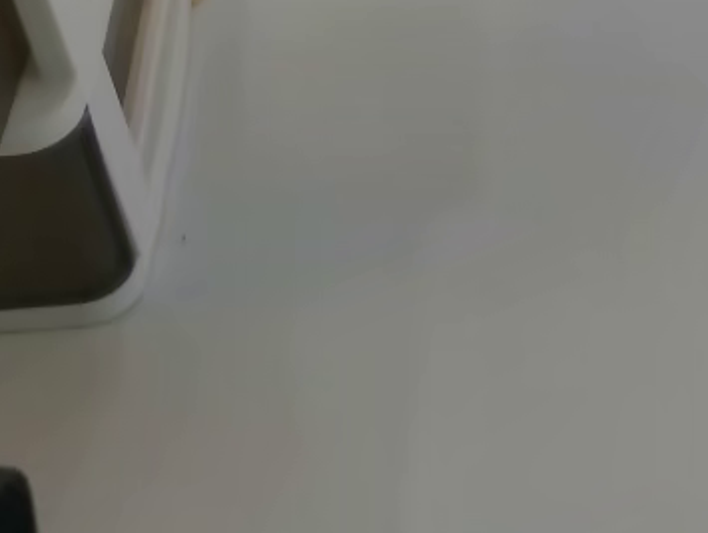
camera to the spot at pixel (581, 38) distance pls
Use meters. Roughly 0.543 m from the viewpoint.
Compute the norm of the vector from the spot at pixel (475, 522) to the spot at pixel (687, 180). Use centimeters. Somewhere around 17.4 cm.
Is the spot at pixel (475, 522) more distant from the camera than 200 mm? Yep
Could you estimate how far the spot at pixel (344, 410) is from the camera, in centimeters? 43.6 cm from the camera.
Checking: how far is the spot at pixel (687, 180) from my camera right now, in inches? Close to 19.3 in.
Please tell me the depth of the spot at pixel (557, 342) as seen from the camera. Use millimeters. That's 448 mm.
